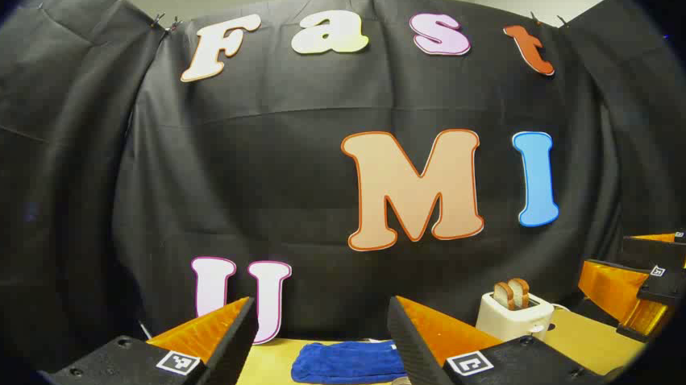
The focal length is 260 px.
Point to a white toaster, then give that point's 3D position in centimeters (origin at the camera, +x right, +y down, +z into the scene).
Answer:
[513, 313], at (34.4, 27.4, 37.5)

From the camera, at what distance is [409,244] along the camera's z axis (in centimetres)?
57.7

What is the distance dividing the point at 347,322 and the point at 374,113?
1.976 feet

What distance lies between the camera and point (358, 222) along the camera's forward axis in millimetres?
590

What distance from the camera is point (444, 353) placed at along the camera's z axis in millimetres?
79

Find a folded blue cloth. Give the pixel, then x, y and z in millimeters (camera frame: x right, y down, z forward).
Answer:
(347, 362), at (16, 411, 439)

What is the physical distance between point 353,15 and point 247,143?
0.657m

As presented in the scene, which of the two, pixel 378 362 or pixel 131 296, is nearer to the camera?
pixel 378 362

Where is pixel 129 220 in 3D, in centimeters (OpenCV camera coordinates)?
(-64.4, 10.2, 58.1)

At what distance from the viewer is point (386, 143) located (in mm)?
591

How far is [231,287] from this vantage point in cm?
59.0

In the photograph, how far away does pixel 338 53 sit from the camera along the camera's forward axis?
65.5 cm

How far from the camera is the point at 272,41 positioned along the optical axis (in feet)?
2.309

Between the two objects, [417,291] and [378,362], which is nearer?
[378,362]

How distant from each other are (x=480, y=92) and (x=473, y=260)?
0.523 m

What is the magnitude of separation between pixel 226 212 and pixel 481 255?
0.662m

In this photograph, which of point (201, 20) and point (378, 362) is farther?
point (201, 20)

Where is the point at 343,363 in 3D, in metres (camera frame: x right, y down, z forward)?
(0.009, 0.410, 0.431)

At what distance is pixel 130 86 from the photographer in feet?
2.074
